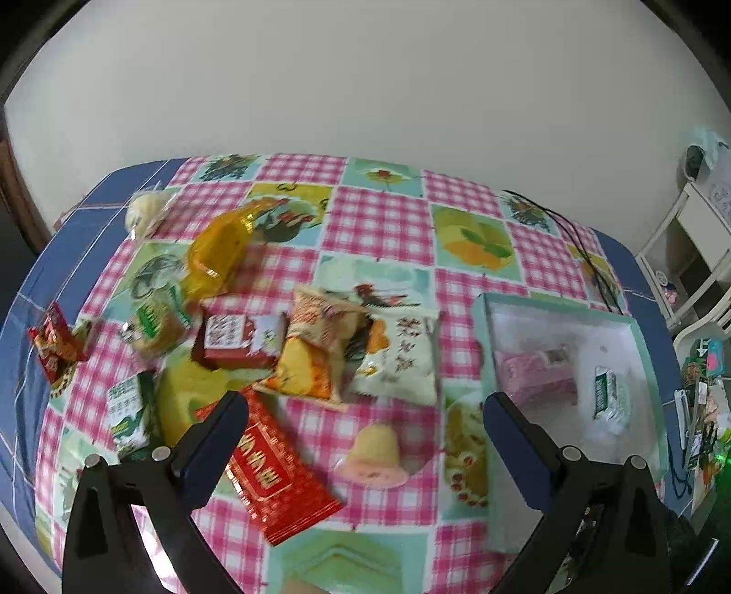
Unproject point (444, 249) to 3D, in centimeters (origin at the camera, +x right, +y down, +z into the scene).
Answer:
(9.2, -7.3, 30.5)

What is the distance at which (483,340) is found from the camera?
0.23 metres

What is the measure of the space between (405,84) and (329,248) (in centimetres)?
28.0

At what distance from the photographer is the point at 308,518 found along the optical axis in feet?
0.49

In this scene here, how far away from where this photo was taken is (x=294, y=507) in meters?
0.15

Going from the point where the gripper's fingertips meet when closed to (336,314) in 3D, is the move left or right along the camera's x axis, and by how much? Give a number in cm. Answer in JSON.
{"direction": "left", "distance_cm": 2.0}

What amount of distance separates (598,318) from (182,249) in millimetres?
515

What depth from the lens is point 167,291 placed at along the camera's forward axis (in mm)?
240

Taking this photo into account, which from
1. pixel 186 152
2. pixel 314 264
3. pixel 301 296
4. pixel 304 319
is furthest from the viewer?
pixel 186 152

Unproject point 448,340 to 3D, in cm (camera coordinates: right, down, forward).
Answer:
(7.7, 2.4, 24.8)

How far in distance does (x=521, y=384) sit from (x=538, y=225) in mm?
305

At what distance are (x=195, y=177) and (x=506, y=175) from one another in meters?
0.51

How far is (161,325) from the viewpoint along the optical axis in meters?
0.20

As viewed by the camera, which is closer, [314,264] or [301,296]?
[301,296]

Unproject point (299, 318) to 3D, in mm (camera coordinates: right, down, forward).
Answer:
(-47, 3, 198)

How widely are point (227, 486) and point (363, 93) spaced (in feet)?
1.59

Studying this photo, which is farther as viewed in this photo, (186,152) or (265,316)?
(186,152)

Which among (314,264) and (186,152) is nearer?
(314,264)

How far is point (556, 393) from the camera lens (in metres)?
0.20

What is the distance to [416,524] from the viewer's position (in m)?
0.16

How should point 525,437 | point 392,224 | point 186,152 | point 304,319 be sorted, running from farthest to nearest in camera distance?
point 186,152
point 392,224
point 304,319
point 525,437

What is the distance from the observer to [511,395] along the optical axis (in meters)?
0.19

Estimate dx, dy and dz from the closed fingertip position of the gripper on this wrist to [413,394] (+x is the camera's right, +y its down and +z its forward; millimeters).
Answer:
(37, 25, 70)

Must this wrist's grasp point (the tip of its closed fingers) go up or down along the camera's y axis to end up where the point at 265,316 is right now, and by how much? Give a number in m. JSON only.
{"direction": "up", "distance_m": 0.033}

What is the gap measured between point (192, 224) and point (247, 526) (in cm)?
33.0

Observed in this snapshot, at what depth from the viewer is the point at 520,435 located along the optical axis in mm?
75

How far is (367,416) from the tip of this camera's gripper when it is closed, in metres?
0.08
